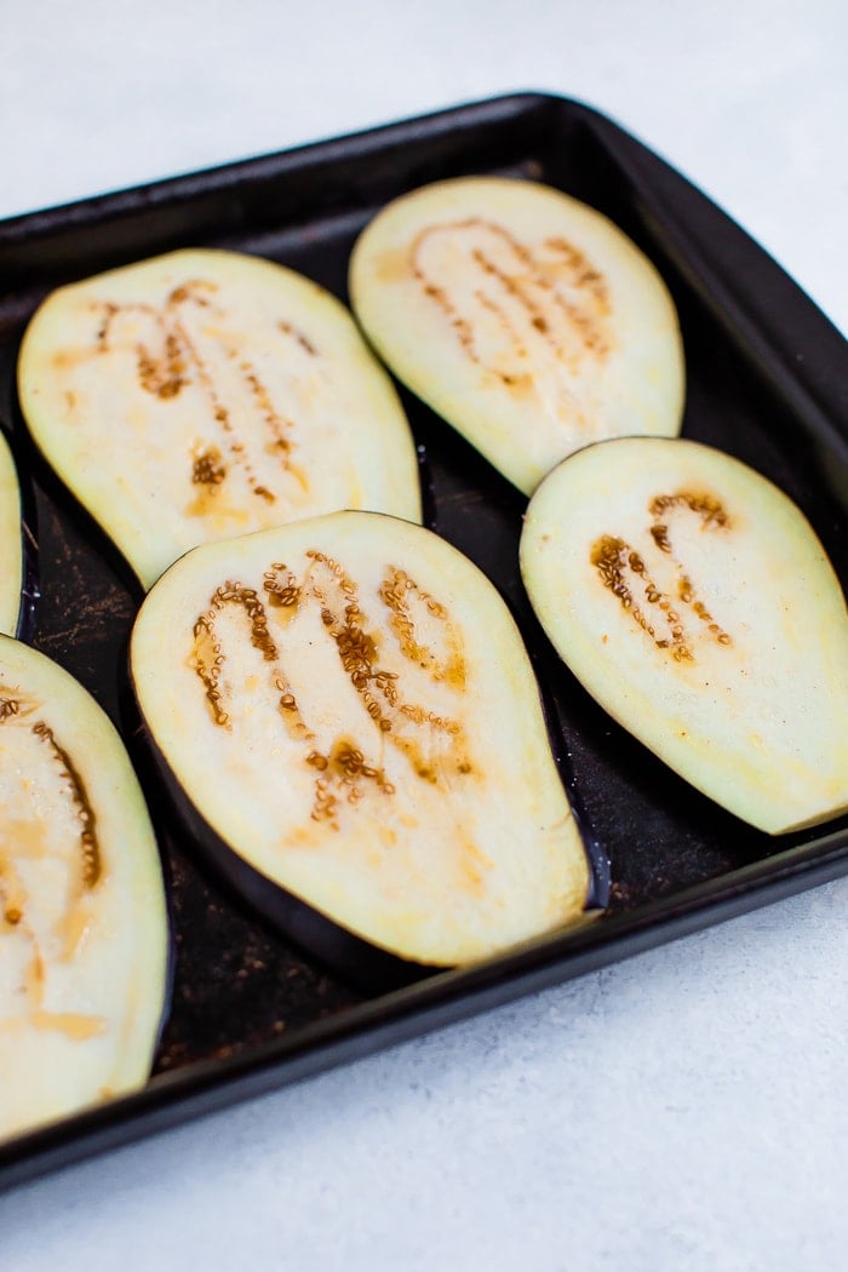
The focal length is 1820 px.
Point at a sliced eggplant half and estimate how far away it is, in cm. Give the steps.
Position in the image: (360, 742)
Endpoints: (204, 548), (520, 940)
Size in the image = √((520 - 204)² + (940 - 548)²) = 504 px
Real size ≈ 13.0 cm
Distance from the camera = focal length × real size / size in the image = 1820 × 13.0 / 504 = 46.9 cm
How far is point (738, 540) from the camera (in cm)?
51.8
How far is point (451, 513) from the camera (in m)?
0.54
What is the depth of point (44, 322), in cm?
56.0
